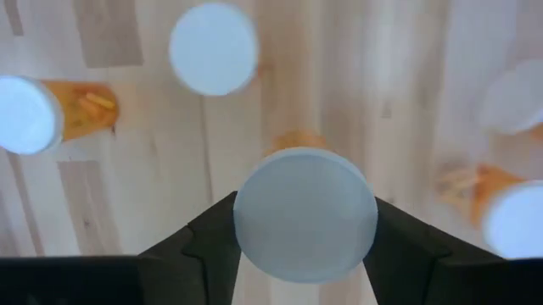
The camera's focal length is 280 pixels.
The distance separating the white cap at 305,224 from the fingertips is 2.5 centimetres.
